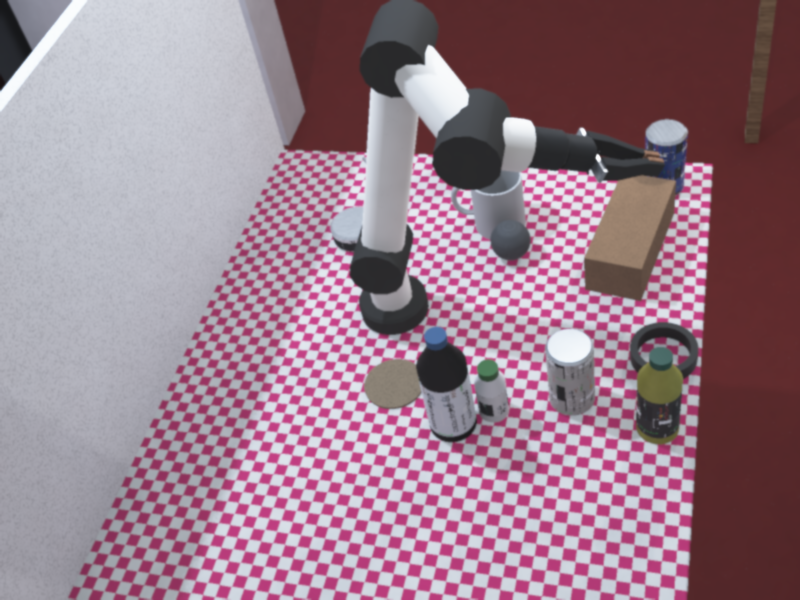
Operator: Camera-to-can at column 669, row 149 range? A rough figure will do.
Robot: 1.6 m
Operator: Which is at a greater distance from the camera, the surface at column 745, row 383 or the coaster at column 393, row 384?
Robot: The surface at column 745, row 383
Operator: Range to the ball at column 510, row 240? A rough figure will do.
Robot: 1.6 m
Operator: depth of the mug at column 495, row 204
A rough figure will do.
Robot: 1.6 m
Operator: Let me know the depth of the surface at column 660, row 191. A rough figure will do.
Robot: 1.6 m
